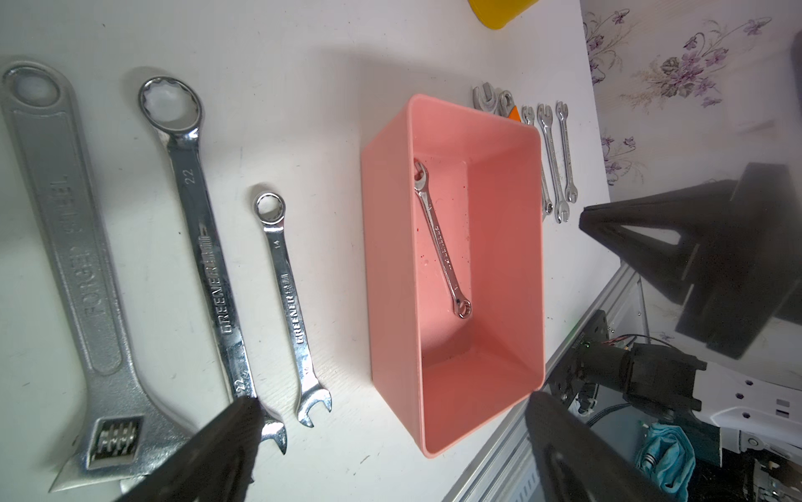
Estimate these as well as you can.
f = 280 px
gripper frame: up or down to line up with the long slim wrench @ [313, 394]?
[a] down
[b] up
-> a
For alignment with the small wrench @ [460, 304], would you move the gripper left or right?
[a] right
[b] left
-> a
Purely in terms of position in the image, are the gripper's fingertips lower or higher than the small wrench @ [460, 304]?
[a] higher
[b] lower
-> b
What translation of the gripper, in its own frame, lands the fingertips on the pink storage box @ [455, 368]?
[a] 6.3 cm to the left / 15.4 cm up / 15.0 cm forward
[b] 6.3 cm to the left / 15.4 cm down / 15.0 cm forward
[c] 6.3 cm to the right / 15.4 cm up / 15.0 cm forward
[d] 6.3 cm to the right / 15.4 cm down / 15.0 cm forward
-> d
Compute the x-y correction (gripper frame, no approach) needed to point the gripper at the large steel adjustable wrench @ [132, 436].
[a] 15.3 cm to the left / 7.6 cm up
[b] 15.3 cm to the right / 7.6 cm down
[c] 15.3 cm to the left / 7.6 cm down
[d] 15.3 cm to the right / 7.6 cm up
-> c
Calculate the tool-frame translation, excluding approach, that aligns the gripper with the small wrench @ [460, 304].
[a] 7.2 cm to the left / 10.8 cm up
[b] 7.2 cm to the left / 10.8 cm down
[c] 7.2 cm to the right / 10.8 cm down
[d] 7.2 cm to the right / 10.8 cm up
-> c
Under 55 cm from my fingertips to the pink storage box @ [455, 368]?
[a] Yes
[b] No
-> a
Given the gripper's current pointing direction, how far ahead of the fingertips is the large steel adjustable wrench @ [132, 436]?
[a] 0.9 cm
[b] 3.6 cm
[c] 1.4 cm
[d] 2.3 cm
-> b
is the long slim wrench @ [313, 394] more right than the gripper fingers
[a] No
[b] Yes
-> a
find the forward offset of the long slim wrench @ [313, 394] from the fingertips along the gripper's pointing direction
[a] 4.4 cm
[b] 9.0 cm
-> b
